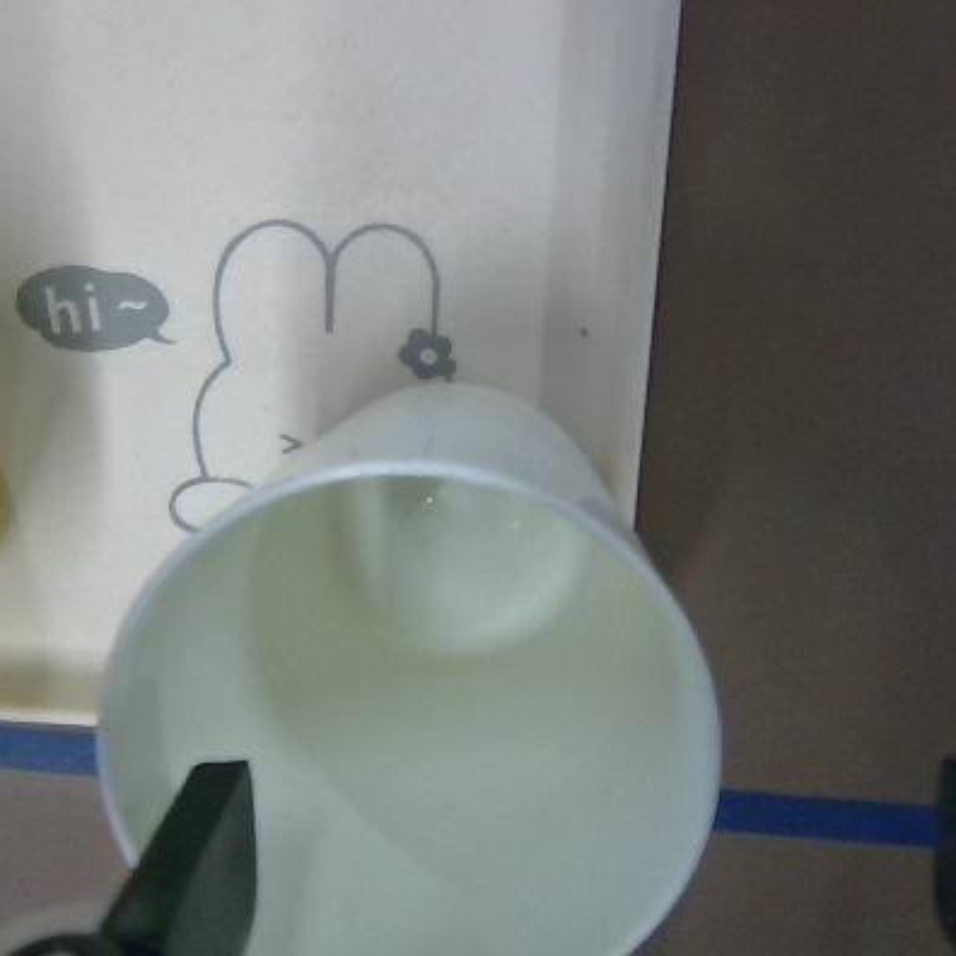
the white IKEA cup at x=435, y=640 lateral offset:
3 cm to the left
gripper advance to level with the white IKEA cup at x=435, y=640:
7 cm
